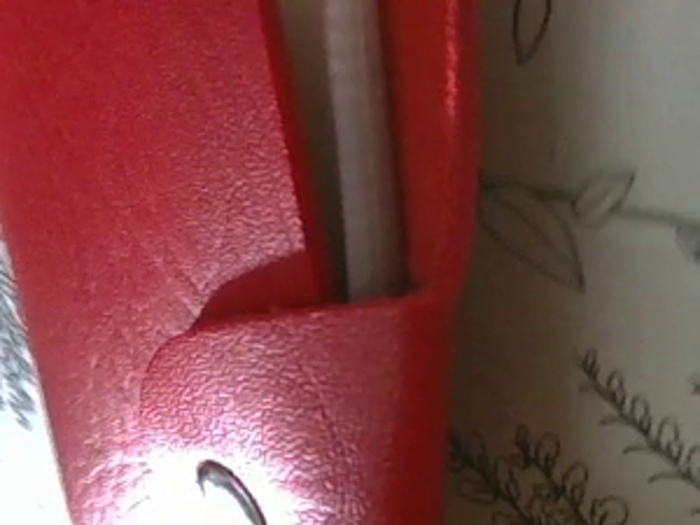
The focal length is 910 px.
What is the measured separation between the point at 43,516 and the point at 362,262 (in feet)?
0.410

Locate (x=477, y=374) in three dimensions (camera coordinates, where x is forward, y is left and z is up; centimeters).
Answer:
(8.7, -1.2, -1.1)

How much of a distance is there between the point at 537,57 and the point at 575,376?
0.090 feet

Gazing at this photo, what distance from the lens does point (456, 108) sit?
0.227 feet

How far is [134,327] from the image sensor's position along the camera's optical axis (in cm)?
9.4

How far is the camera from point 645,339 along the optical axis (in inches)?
2.91

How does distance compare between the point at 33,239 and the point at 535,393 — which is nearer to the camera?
the point at 535,393

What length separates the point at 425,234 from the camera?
73mm

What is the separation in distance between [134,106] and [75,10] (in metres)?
0.011

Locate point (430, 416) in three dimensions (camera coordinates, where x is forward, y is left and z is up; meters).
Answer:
(0.072, -0.006, -0.012)

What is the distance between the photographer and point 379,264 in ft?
0.244

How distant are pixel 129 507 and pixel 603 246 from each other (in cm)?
6.4

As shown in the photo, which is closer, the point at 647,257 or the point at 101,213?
the point at 647,257

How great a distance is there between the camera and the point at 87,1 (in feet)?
0.280

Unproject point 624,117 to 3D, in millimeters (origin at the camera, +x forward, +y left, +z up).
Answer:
(70, -21, 11)

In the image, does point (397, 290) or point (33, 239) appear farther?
point (33, 239)

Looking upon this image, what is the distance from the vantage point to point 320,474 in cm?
7.7

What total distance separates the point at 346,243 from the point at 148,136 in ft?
0.074

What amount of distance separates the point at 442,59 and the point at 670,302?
0.026 meters

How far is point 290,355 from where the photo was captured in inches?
3.00

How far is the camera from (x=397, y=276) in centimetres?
7.5
